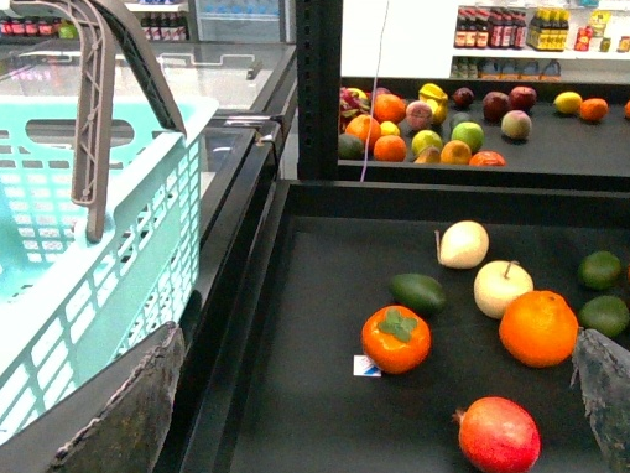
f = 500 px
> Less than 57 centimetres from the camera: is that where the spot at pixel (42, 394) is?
yes
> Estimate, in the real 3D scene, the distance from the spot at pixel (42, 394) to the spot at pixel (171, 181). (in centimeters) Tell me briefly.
~18.1 centimetres
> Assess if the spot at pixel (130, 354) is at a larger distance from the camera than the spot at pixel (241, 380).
no
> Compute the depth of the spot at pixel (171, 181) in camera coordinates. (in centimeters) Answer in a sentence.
I'd estimate 37.4 centimetres.
